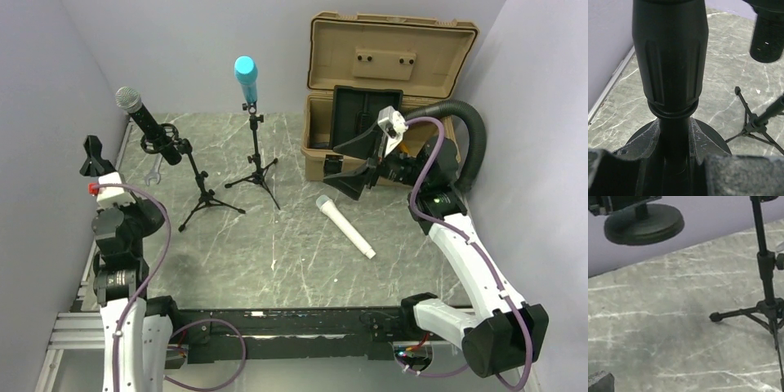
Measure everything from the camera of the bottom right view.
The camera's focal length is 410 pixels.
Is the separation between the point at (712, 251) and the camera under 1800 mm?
yes
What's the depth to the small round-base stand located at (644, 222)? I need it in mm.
about 570 mm
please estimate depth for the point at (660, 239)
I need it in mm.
about 558 mm
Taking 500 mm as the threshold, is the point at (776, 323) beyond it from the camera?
yes
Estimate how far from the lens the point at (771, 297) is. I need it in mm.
about 560 mm
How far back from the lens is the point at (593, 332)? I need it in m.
about 0.732 m
